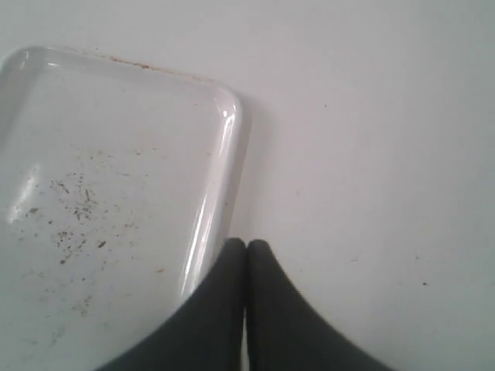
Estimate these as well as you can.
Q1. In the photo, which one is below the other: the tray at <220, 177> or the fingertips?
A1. The fingertips appear below the tray at <220, 177> in the photo.

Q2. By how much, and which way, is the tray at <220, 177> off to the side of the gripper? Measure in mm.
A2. Looks like 18mm to the left.

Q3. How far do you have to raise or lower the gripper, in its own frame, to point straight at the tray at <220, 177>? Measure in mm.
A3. The gripper should go 37mm down.

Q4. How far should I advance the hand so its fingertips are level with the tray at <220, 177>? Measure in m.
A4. 0.171m ahead.

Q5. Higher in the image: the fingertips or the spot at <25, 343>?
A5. In the image, the fingertips appear higher than the spot at <25, 343>.

